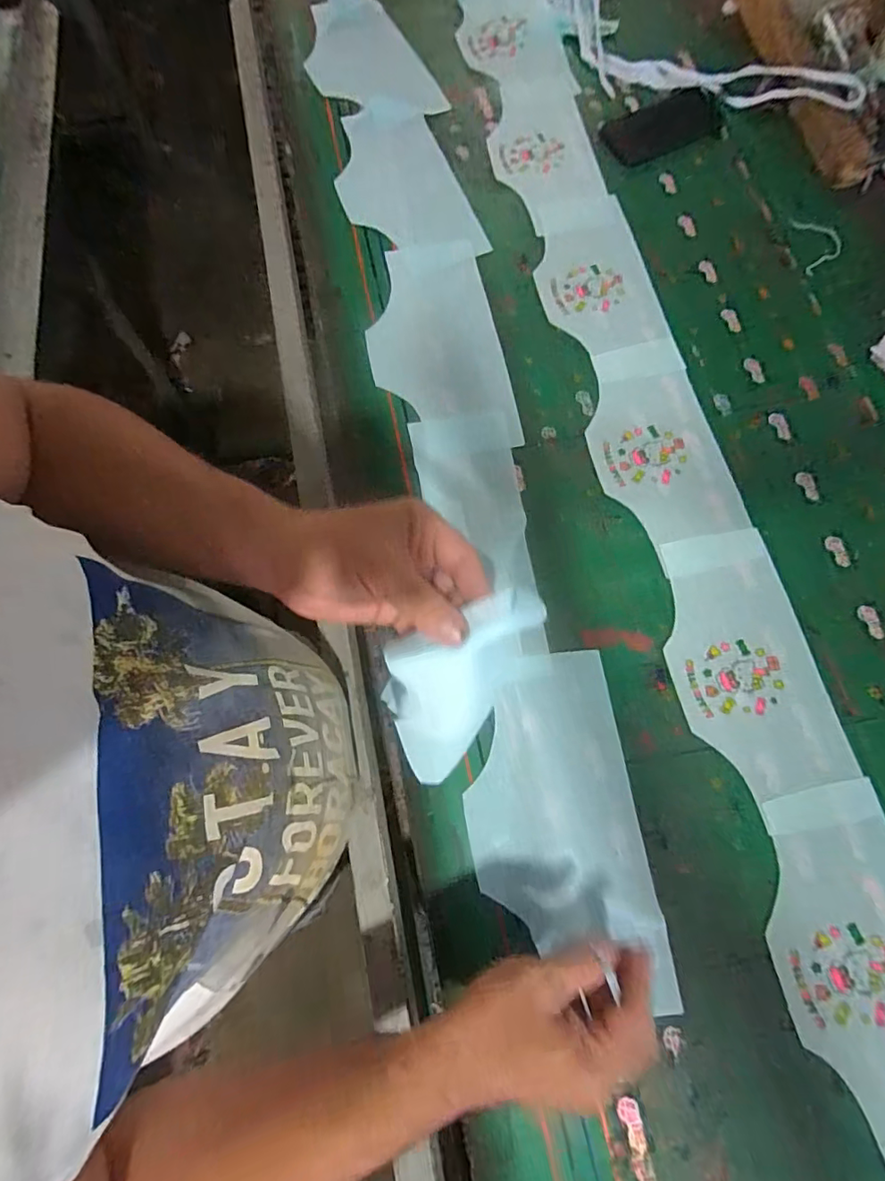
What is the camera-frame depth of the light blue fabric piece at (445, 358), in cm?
63.1
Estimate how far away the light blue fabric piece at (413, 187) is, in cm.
70.9
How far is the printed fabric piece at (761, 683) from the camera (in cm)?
50.1
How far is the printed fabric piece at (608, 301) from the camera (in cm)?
64.2
